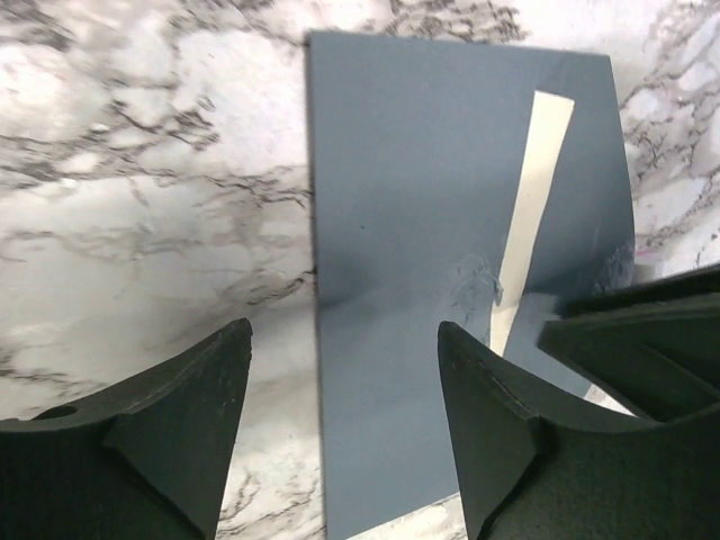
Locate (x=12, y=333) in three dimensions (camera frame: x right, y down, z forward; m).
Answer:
(-0.103, 0.017, 0.127)

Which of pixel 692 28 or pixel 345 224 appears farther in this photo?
pixel 692 28

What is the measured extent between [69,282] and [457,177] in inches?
5.44

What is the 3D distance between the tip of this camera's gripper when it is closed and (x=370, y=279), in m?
0.030

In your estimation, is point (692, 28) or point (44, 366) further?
point (692, 28)

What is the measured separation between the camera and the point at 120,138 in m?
0.123

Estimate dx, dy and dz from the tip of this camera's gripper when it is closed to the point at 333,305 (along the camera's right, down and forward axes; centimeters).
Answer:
(-0.5, -0.7, 2.0)

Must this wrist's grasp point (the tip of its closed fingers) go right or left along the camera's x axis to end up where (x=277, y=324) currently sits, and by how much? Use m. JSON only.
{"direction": "left", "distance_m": 0.025}

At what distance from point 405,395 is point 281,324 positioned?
7.1 centimetres

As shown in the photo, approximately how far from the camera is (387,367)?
19.0 centimetres

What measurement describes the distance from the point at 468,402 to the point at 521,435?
0.117 feet

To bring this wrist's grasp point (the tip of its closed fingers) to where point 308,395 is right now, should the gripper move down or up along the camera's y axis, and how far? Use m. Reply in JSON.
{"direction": "down", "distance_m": 0.030}

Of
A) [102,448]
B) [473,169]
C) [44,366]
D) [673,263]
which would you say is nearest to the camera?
[102,448]

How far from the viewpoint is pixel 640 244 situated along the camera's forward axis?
9.60 inches

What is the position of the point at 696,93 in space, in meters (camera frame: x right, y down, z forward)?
(0.170, -0.093, 0.223)

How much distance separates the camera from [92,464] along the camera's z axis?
0.062 metres

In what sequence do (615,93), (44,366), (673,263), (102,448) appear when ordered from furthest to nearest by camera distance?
(673,263)
(615,93)
(44,366)
(102,448)

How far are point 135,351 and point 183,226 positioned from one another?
4.5 cm

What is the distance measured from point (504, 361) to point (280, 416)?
0.342 feet

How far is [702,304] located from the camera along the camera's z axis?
146 mm

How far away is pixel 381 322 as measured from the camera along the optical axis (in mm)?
181

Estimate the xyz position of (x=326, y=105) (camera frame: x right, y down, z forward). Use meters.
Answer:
(-0.012, -0.056, 0.144)

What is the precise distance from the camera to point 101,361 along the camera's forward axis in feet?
0.461

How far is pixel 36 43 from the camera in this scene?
10.9 centimetres

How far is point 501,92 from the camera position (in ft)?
0.561

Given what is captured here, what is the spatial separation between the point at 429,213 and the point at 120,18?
4.54 inches

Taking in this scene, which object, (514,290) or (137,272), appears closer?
(137,272)
